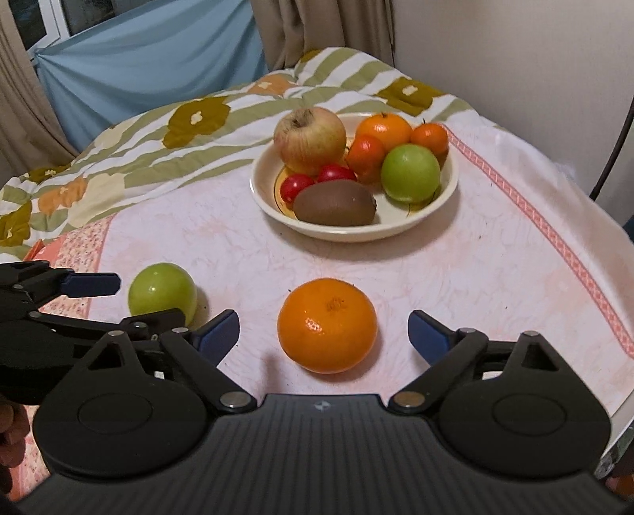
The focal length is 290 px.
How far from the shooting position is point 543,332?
0.541 feet

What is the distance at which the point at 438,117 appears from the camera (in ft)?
2.207

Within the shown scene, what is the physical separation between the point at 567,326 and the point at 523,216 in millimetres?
120

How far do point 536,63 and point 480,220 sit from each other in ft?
2.545

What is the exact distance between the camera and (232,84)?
1295 millimetres

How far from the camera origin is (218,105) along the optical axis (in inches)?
32.74

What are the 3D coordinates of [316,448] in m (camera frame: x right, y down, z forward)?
(-0.001, 0.036, 0.044)

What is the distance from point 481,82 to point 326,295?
1068mm

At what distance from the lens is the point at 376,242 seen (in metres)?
0.241

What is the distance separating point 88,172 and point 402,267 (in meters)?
1.091

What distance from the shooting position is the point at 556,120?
1.966ft

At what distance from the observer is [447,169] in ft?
0.829

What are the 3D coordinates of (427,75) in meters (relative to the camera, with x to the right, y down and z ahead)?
(0.468, -0.756, 1.092)

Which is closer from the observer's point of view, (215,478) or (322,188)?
(215,478)

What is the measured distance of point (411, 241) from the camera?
0.238 meters

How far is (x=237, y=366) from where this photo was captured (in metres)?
0.186

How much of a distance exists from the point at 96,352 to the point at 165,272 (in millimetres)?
134

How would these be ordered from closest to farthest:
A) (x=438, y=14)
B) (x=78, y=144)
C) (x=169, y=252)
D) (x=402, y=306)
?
(x=402, y=306)
(x=169, y=252)
(x=438, y=14)
(x=78, y=144)

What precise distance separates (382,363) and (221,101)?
932mm

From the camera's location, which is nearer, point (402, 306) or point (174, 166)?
point (402, 306)

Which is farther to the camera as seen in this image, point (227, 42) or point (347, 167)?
point (227, 42)

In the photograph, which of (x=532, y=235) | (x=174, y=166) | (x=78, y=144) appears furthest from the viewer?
(x=78, y=144)

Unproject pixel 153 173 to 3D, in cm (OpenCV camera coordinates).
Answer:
(-47.1, -20.1, 71.4)
